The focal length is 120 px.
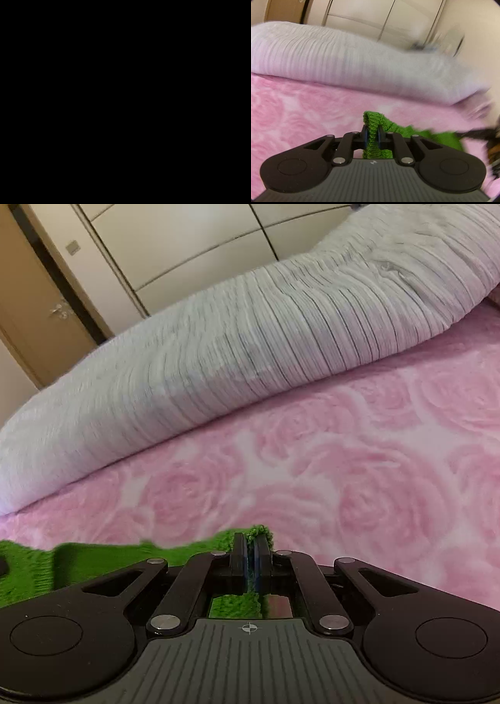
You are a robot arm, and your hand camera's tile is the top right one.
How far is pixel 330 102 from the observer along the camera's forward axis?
299 millimetres

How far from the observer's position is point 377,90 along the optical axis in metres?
0.42

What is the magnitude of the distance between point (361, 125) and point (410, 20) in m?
2.04

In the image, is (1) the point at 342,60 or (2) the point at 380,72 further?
(2) the point at 380,72

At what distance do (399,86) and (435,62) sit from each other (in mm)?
604

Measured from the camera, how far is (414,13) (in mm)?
1500

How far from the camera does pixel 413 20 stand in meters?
1.59

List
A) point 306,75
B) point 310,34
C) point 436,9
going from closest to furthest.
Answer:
point 306,75
point 310,34
point 436,9

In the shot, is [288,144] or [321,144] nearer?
[321,144]

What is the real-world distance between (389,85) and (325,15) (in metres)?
1.61

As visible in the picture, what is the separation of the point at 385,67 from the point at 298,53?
0.30 metres

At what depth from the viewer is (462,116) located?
1.879 ft

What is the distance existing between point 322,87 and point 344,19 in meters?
1.58

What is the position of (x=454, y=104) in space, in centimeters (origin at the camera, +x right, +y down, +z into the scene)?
(58.2, 4.3, 66.7)

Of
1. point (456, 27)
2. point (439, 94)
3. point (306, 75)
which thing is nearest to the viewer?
point (306, 75)

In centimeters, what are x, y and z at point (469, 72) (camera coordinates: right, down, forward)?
(73.4, -19.9, 62.5)

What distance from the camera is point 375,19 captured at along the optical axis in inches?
58.19

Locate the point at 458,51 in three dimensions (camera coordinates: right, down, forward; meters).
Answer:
(1.305, -0.723, 1.278)

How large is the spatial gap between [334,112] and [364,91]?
150mm

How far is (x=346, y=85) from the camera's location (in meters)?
0.38

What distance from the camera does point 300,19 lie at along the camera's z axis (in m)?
1.05

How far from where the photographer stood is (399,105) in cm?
40.9

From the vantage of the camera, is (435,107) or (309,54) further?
(435,107)
